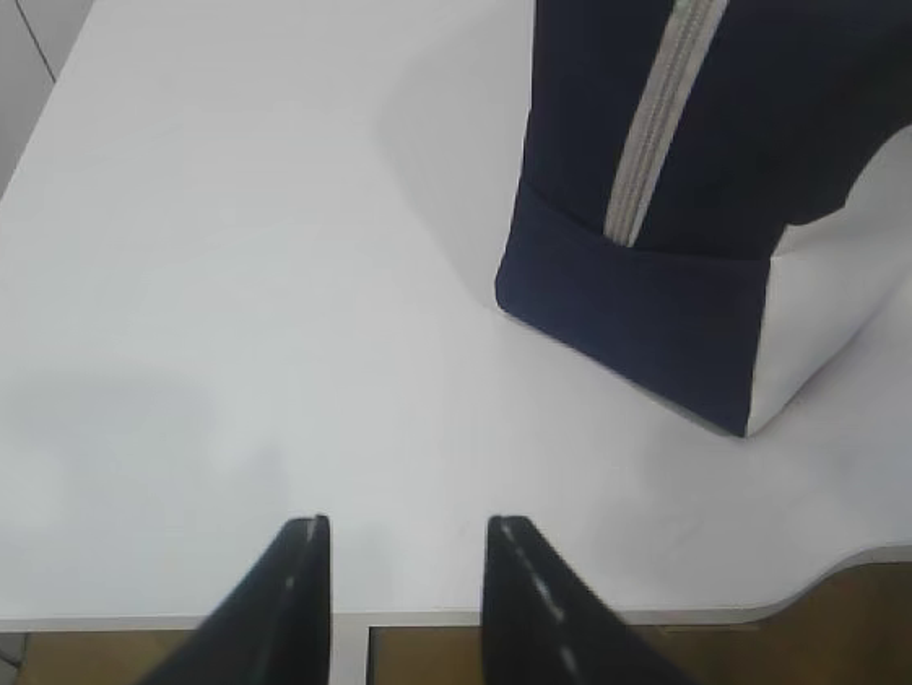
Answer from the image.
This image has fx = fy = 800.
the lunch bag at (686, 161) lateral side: right
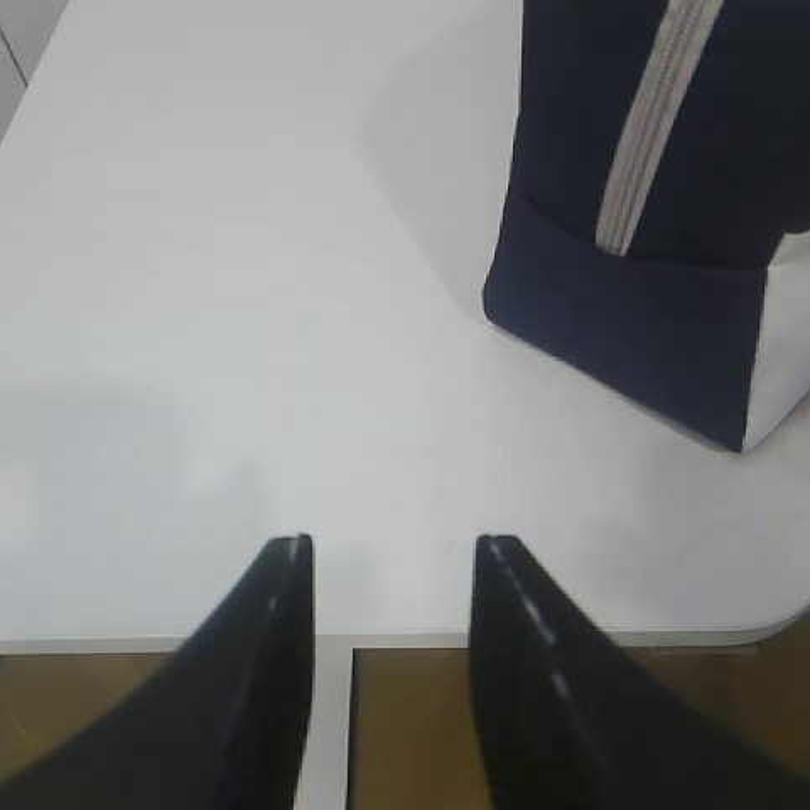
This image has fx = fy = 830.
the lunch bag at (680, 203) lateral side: right
